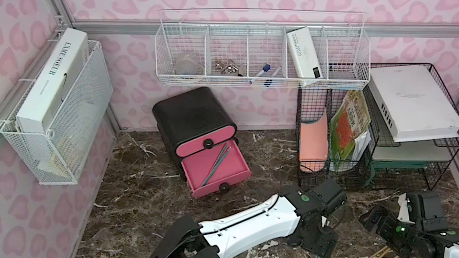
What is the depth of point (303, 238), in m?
0.741
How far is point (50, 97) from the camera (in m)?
0.692
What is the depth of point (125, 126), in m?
1.263
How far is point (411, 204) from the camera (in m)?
0.723
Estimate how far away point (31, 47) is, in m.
0.840
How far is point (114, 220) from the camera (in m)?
1.005
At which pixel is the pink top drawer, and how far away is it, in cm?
(227, 132), 100.3 cm
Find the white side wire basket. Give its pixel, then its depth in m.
(60, 156), 0.741 m
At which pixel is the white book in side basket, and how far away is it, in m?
(38, 112), 0.668 m
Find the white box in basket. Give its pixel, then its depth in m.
(302, 46), 0.927 m
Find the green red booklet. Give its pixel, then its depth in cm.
(351, 128), 103.7 cm
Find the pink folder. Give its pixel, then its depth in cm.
(313, 140), 116.0 cm
